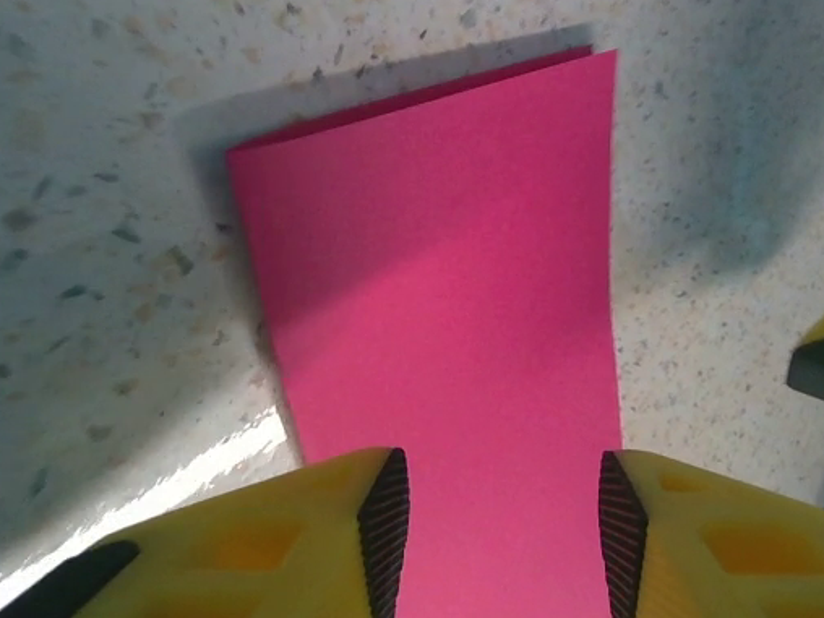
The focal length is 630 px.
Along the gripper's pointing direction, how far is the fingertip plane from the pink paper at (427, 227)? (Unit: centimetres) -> 4.6 centimetres
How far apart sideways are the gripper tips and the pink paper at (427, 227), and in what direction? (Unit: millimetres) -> left 15 millimetres
